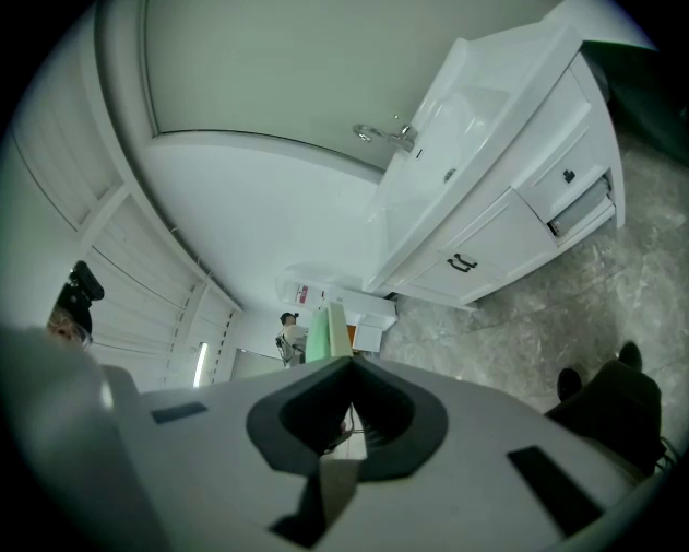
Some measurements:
Which is the more faraway one, pixel 210,259 or pixel 401,168?
[a] pixel 401,168 [b] pixel 210,259
b
Which is the more faraway one, pixel 224,319 or pixel 414,291?
[a] pixel 224,319 [b] pixel 414,291
a
Which is the more faraway one, pixel 211,236 or pixel 360,329?
[a] pixel 360,329 [b] pixel 211,236
a
Depth of pixel 209,370 from the viewer?
[a] 2.87 meters [b] 9.27 meters [c] 5.16 meters [d] 1.59 meters
a
How far is pixel 401,168 located from pixel 360,329?
[a] 1.75 meters [b] 3.25 meters
a
